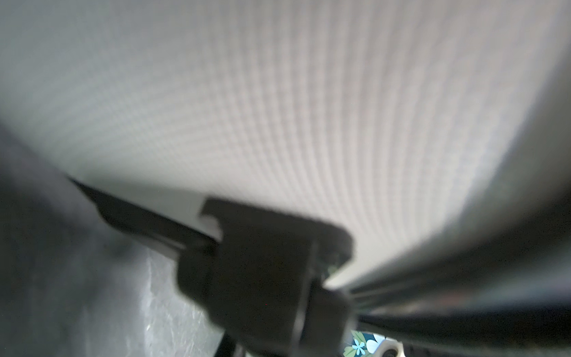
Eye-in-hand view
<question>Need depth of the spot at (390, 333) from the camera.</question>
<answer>In camera coordinates, the spot at (390, 333) has a depth of 74 mm.</answer>
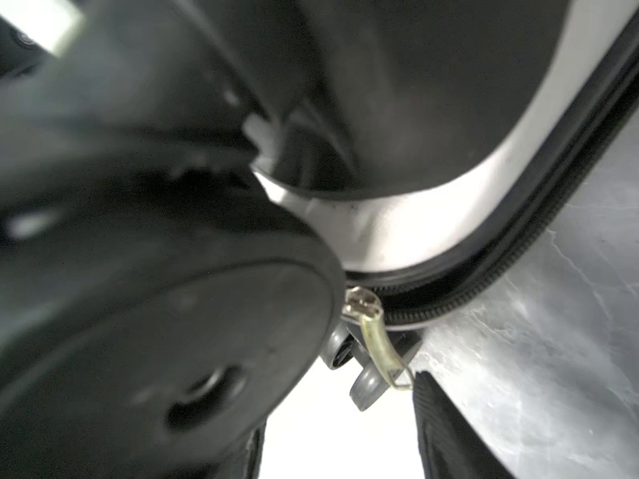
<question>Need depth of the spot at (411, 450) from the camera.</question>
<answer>In camera coordinates, the spot at (411, 450) has a depth of 181 mm.</answer>
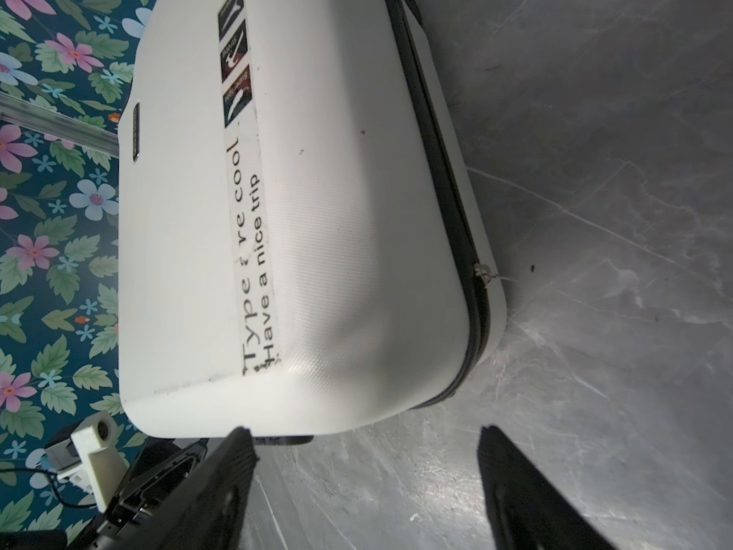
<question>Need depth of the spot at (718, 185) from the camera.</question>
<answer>In camera coordinates, the spot at (718, 185) has a depth of 197 mm.</answer>
